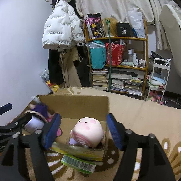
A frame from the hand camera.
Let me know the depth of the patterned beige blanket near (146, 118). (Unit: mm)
Roughly 274 mm from the viewpoint.
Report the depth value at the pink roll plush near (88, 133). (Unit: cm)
Close to 15.8 cm.
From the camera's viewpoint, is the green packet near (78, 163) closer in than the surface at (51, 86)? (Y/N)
Y
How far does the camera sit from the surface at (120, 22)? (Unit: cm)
Somewhere near 71.3 cm.
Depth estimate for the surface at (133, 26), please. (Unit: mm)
Close to 640 mm.
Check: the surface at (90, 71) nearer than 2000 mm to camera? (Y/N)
Y
